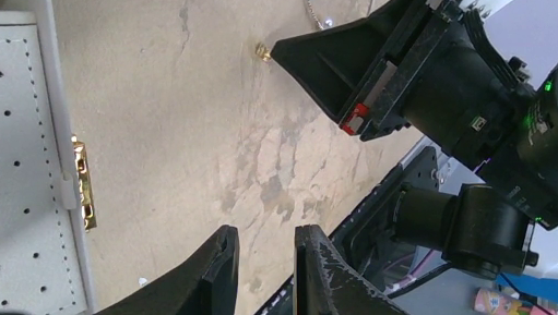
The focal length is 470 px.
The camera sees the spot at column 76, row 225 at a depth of 16.6 cm.
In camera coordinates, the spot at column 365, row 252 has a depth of 48.1 cm.
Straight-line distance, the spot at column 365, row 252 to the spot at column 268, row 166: 17.7 cm.
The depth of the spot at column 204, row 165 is 31.6 cm.
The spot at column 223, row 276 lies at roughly 10.7 cm from the camera.
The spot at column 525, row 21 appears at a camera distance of 60.9 cm.
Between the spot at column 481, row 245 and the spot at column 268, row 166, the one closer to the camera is the spot at column 268, row 166.
